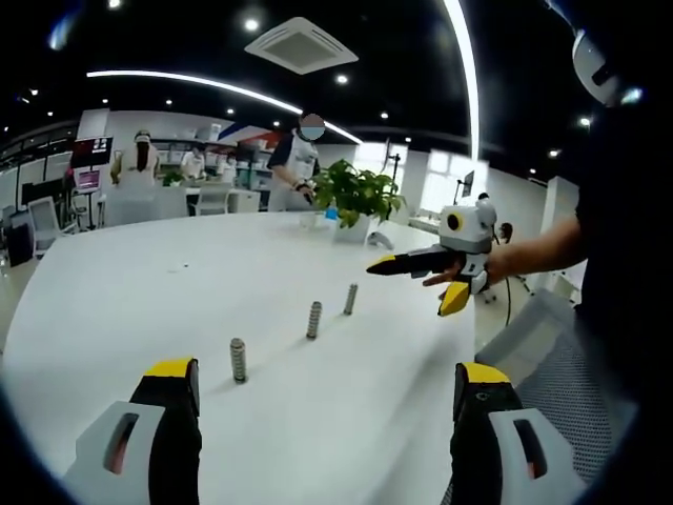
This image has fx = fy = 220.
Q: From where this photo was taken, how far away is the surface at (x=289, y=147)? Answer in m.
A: Maybe 1.422 meters.
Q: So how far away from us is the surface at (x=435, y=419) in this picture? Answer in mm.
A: The surface at (x=435, y=419) sits about 181 millimeters away.
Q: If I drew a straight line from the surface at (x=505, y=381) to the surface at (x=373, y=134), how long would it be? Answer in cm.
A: Roughly 579.6 centimeters in a straight line.
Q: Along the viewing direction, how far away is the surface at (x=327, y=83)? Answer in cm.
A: Looks like 310.3 centimeters.
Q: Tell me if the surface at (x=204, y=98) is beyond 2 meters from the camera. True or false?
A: true
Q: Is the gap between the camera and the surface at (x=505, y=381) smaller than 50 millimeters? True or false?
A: false
